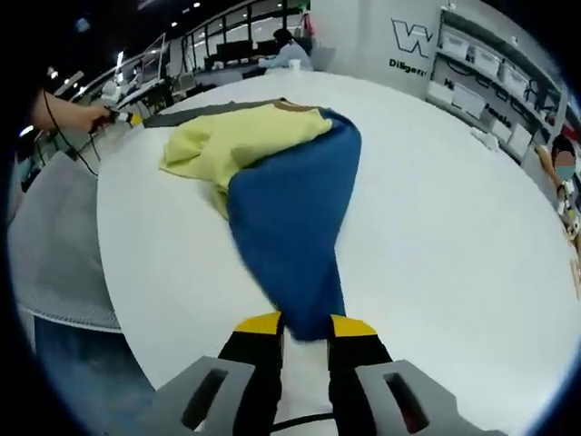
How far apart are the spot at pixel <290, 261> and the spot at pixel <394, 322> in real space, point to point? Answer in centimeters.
9.1 centimeters
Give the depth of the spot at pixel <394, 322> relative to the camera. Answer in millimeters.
118 millimeters
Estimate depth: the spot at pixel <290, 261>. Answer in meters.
0.133 meters
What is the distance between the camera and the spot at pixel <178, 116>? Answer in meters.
0.392 meters
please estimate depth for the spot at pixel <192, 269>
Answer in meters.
0.139 meters
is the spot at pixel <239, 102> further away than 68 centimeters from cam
No
